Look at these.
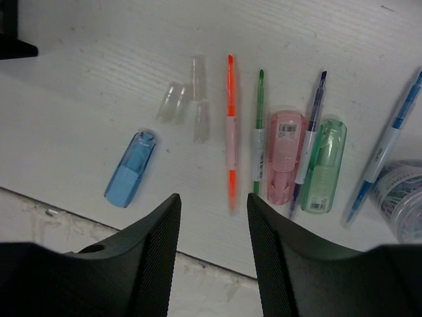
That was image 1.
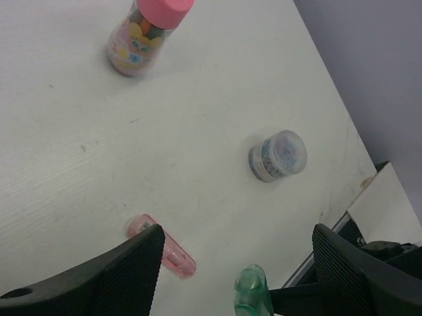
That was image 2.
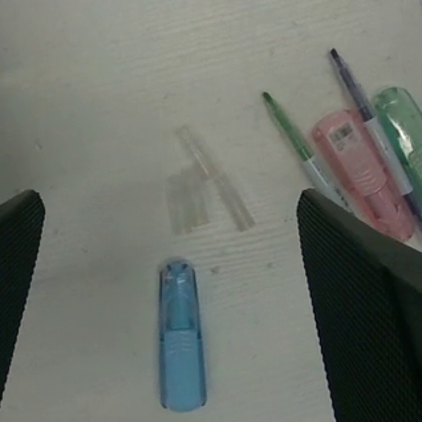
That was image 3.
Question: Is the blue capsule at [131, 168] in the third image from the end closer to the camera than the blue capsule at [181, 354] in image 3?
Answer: Yes

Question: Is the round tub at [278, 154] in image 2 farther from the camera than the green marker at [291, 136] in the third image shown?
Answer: Yes

